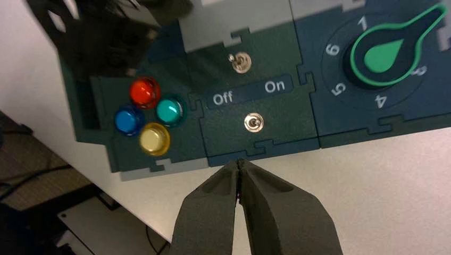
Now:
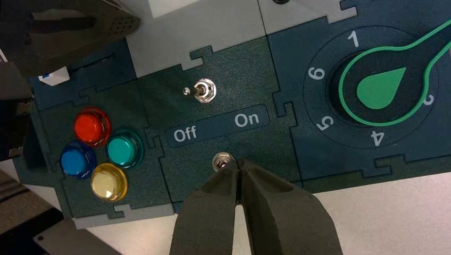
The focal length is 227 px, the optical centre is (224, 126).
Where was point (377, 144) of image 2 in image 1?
[380, 106]
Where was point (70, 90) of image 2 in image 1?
hidden
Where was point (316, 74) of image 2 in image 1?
[332, 50]
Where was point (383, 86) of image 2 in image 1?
[385, 54]
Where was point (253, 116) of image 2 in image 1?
[280, 83]
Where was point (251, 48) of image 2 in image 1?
[280, 29]
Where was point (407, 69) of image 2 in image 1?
[403, 41]
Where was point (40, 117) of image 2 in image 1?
[100, 85]
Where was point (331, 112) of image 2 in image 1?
[343, 80]
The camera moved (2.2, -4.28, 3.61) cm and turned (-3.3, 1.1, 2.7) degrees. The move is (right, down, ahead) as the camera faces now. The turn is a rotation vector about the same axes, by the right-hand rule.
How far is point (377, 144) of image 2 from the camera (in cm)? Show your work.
Match in image 1: (380, 106)
Lens distortion: small
Without the rotation = (380, 106) rotated by (3.3, -1.1, -2.7) degrees = (373, 86)
Disparity in y = 86 − 144 = -58 px
Pixels from centre = 86 − 126 = -40 px
Depth = (focal length × move down − pixels from centre × move ahead) ÷ disparity = (227 × (-4.28) − (-40) × 3.61) ÷ (-58) = (-971.56 − (-144.4)) ÷ (-58) = -827.16 ÷ (-58) = 14.3 cm
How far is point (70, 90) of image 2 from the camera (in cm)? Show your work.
Match in image 1: hidden, so can't triangulate
Depth ≈ 18.4 cm
